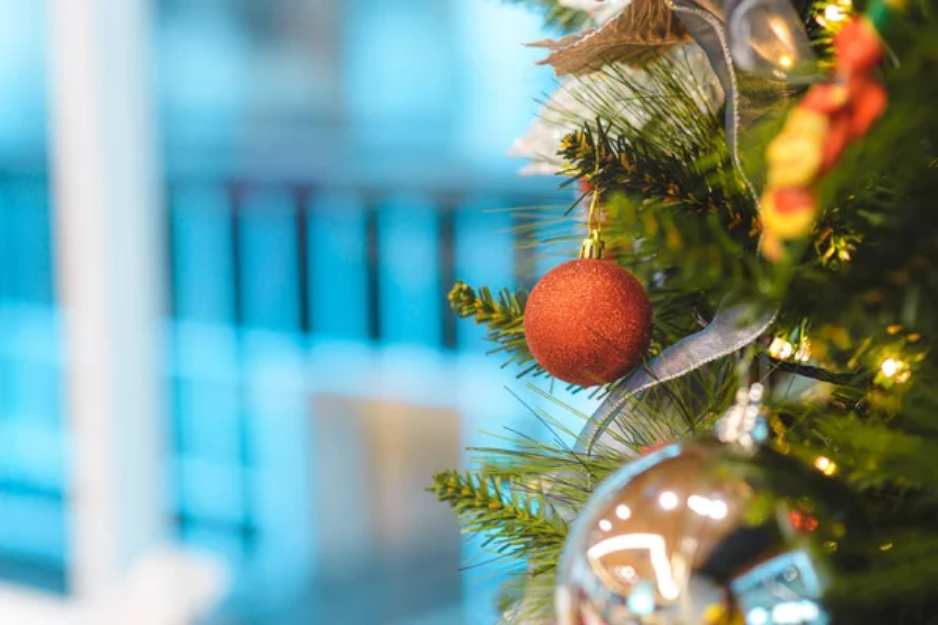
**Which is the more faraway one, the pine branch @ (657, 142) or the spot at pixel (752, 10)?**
The pine branch @ (657, 142) is further away.

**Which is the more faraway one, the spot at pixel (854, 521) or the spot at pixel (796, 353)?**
The spot at pixel (796, 353) is further away.

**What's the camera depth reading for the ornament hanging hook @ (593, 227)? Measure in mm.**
It's 738 mm away.

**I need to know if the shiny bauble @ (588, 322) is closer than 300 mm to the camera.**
no

